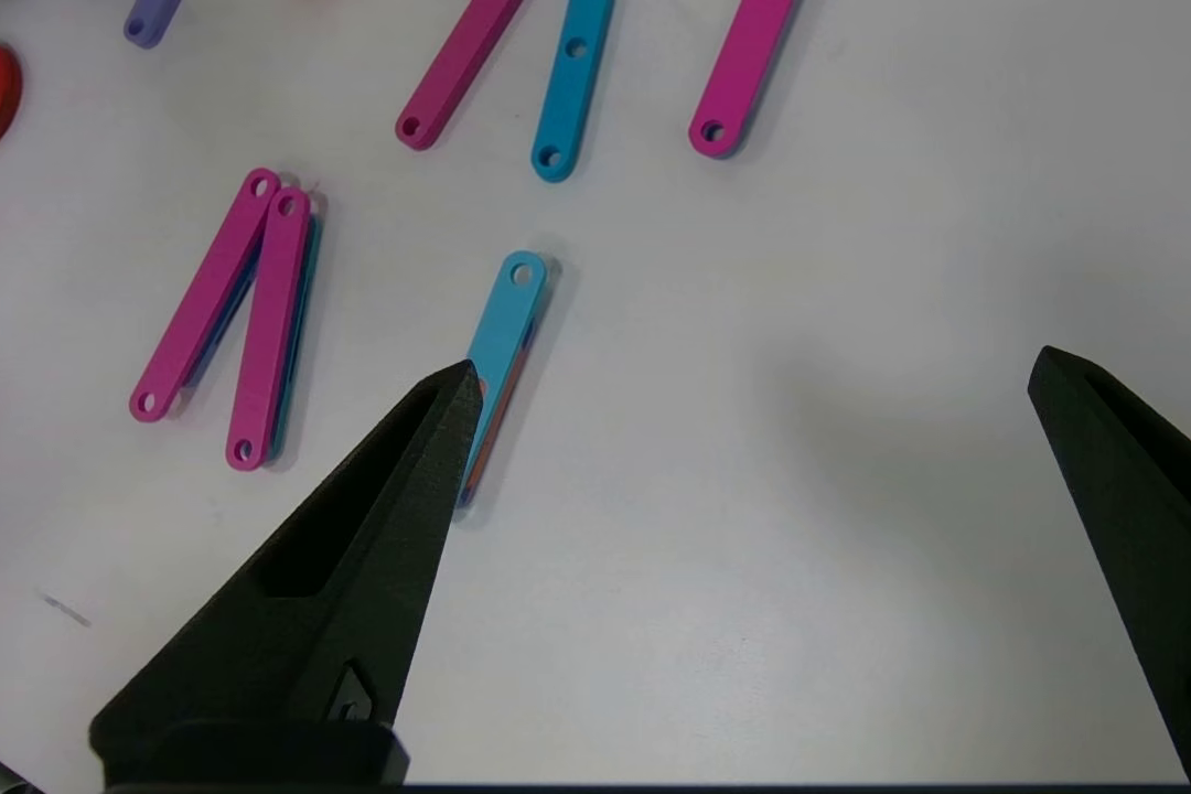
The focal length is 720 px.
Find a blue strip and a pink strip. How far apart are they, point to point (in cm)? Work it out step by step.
Blue strip: at (566, 133), depth ≈ 30.2 cm
Pink strip: at (227, 255), depth ≈ 32.8 cm
Offset in the image plane ≈ 16.7 cm
Depth offset = 32.8 - 30.2 = 2.6 cm
Distance = √(offset in the image plane² + depth offset²) = √(16.7² + 2.6²) = 16.9 cm
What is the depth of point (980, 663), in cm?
24.3
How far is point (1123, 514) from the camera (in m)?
0.097
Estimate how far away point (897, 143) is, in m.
0.278
